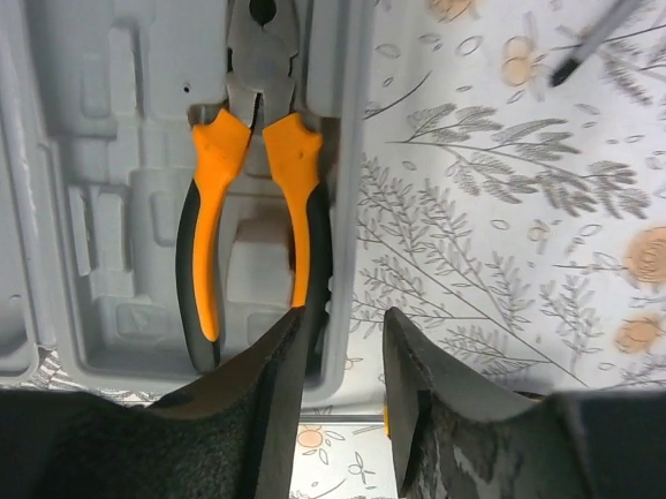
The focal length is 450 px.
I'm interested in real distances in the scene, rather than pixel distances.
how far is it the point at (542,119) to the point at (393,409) 13.3 cm
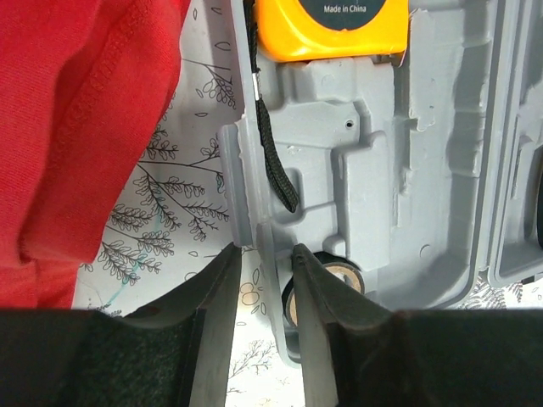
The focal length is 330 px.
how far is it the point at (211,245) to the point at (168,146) 4.7 cm
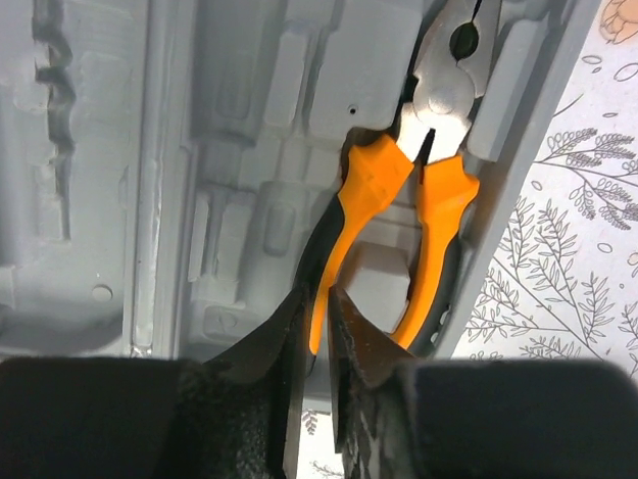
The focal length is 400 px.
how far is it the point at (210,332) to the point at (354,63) 12.1 cm
